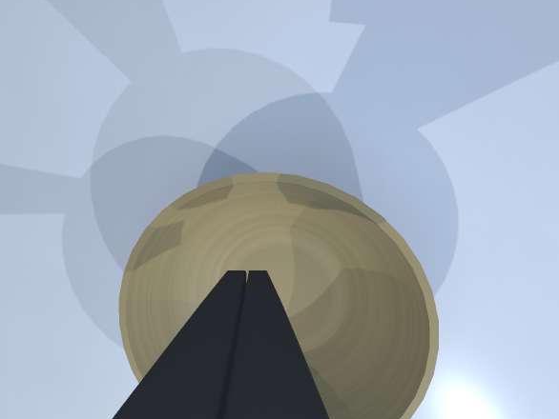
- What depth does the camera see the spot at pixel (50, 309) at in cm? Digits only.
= 18.2
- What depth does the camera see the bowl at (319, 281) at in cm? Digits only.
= 15.1
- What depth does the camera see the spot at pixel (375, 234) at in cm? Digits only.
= 11.7
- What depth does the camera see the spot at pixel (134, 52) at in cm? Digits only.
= 15.0
